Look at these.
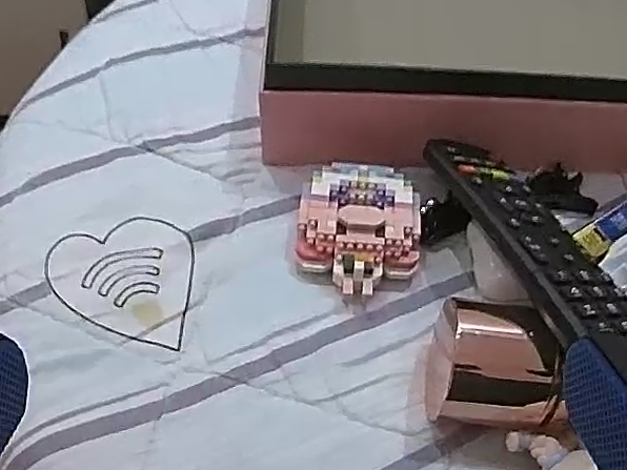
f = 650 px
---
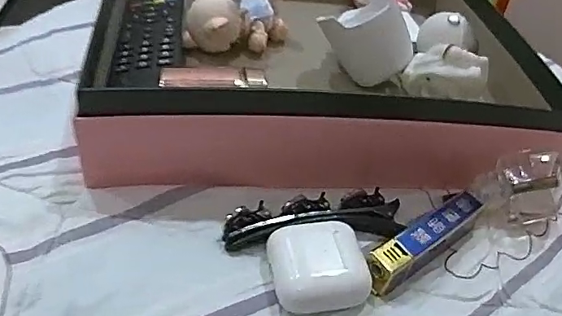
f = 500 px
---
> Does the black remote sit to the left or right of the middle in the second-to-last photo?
Right
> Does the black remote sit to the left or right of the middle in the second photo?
Left
